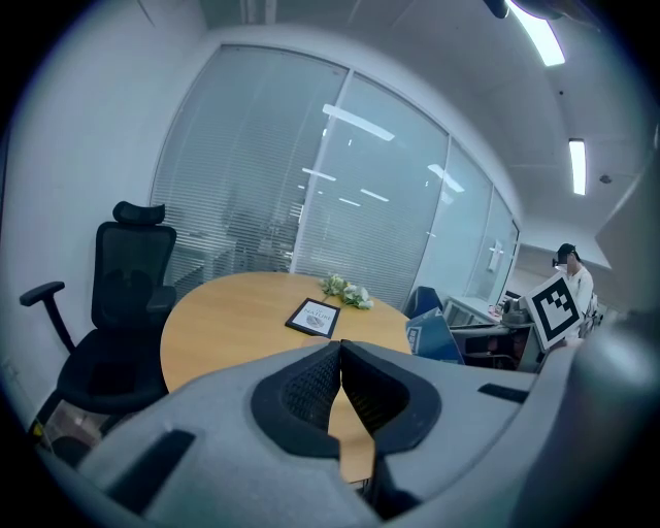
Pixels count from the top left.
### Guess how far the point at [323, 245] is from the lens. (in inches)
40.7 in

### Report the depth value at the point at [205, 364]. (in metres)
0.239 m

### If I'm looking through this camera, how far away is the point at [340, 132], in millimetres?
858 mm

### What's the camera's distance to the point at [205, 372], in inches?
8.8 in

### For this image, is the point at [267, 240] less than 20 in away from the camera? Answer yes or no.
no

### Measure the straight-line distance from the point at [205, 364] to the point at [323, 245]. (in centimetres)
88.5 cm

